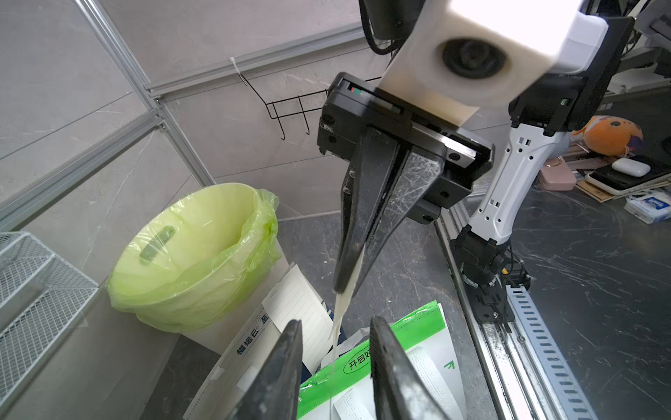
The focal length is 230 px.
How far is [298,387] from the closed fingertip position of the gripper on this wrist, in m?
0.021

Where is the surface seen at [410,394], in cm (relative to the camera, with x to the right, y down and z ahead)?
(2.0, 4.8, 6.3)

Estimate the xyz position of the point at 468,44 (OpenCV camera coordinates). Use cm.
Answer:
(3.9, -4.2, 6.7)

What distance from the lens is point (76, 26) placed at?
0.516m

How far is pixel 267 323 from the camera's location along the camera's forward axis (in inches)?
12.65

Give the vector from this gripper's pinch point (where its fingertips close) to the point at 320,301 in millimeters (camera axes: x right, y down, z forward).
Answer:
(-23, 103, 288)

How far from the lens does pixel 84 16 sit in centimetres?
53.2

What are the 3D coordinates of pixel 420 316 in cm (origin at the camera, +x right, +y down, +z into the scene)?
(9.5, 12.0, 25.9)

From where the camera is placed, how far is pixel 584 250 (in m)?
0.529

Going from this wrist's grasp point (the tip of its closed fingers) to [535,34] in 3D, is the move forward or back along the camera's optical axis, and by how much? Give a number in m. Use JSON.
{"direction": "back", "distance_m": 0.038}

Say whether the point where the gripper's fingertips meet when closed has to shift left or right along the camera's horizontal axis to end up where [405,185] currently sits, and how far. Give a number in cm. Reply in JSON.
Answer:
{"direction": "right", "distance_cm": 3.6}

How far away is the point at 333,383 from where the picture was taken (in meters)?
0.246

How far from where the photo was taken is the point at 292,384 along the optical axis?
0.079 metres

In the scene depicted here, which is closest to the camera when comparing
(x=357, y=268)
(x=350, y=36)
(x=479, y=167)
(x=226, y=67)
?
(x=357, y=268)

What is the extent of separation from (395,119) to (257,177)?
0.748 metres

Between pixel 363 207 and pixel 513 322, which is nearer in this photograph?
pixel 363 207

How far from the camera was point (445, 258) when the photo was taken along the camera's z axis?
0.598 metres

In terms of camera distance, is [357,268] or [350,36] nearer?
[357,268]

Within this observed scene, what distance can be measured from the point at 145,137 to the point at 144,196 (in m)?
0.151

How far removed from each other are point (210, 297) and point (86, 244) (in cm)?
34.9

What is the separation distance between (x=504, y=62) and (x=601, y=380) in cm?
58.4

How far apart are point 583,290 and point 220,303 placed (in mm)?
689

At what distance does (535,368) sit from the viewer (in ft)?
1.339

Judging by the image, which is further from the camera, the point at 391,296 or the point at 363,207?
the point at 391,296

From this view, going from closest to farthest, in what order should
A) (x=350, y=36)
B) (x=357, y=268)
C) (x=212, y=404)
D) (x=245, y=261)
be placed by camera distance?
(x=357, y=268) → (x=212, y=404) → (x=245, y=261) → (x=350, y=36)

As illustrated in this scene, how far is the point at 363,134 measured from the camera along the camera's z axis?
0.128 m

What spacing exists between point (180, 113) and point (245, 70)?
26.7cm
